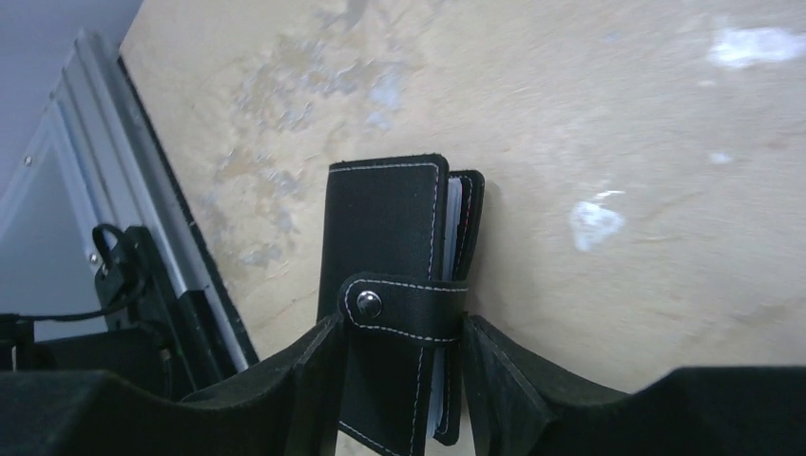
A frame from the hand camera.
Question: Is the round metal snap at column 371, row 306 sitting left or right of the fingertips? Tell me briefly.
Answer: The round metal snap at column 371, row 306? left.

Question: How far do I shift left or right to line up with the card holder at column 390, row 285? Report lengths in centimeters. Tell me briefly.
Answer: 0.4 cm to the left, roughly.

